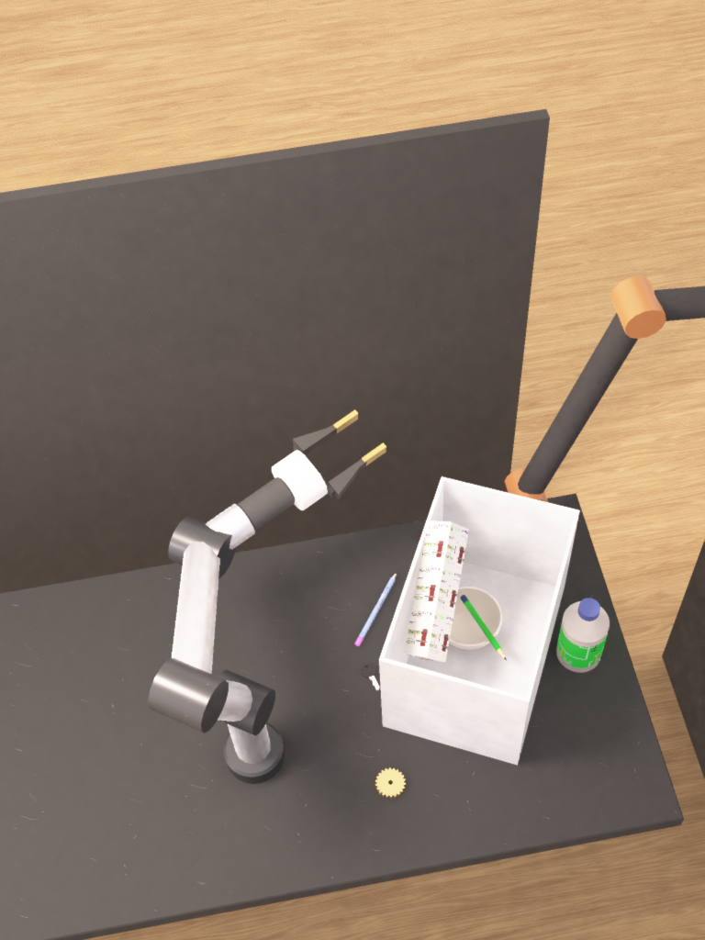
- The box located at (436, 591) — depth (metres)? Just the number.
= 1.74
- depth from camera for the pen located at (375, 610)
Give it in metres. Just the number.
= 1.95
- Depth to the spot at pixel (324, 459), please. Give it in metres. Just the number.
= 2.49
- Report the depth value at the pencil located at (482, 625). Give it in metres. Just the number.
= 1.88
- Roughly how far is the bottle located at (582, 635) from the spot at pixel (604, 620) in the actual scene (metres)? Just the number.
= 0.04
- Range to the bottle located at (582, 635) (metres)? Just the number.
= 1.80
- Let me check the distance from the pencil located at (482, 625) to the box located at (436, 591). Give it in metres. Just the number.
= 0.17
